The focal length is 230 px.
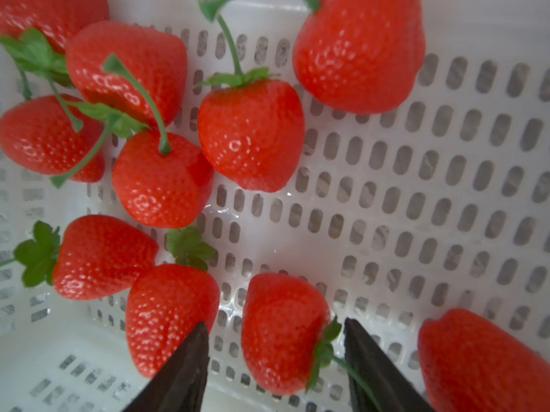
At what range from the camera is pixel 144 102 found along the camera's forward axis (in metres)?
0.088

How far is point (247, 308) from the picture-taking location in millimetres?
99

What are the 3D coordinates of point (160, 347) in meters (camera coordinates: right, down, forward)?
(-0.043, 0.050, 0.089)

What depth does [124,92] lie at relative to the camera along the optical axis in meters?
0.085

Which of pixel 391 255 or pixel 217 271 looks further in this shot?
pixel 217 271

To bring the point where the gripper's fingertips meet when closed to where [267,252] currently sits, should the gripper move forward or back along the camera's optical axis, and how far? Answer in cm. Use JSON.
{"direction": "forward", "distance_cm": 2.3}

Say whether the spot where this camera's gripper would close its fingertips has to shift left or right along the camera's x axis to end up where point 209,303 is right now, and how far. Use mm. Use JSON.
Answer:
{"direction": "left", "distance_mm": 30}

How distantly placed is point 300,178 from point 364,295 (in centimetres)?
6.1

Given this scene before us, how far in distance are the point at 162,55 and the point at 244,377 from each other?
6.33 inches

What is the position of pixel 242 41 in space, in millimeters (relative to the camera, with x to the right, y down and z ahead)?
(-15, -70, 104)

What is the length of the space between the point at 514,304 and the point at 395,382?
0.228 feet

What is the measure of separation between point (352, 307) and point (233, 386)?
0.088 m

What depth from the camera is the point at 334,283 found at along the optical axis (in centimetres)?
11.2

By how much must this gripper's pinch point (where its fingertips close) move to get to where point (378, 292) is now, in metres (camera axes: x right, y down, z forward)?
(0.046, -0.012, 0.012)

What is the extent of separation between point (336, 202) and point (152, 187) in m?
0.075

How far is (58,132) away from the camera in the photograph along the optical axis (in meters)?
0.102

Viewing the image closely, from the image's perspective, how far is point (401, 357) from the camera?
0.109 metres

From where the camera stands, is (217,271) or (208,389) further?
(217,271)

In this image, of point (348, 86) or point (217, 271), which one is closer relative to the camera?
point (348, 86)

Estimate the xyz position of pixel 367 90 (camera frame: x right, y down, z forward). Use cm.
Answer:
(2.9, -3.3, 7.0)

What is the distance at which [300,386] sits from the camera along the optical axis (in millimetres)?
86

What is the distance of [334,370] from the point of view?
0.124 meters

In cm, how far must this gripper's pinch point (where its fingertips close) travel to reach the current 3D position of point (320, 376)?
5.3

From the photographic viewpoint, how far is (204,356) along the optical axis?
0.077 m

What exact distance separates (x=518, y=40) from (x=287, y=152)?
0.286 feet
